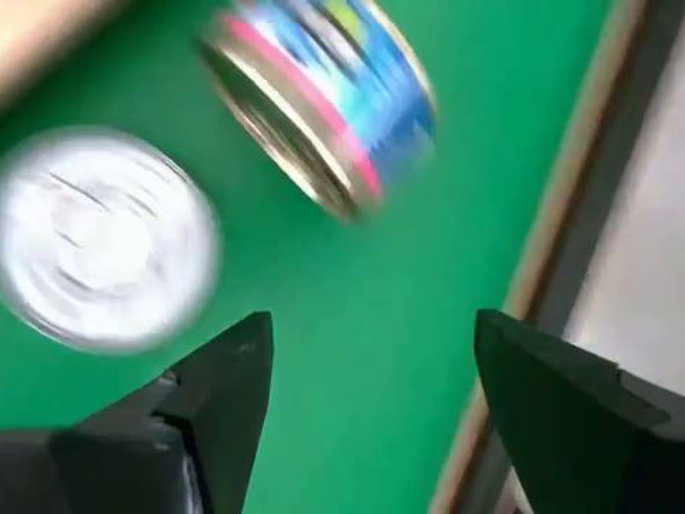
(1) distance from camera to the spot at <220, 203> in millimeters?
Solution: 215 mm.
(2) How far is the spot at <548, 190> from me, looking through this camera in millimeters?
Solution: 242 mm.
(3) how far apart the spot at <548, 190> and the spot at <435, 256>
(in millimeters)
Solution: 67 mm.
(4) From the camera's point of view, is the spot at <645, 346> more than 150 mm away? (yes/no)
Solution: Yes.
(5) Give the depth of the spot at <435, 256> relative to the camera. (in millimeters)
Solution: 237 mm.
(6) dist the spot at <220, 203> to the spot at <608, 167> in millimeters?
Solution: 189 mm.
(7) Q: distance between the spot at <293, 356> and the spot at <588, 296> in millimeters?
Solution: 156 mm.
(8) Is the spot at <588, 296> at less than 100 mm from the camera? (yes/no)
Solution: No.
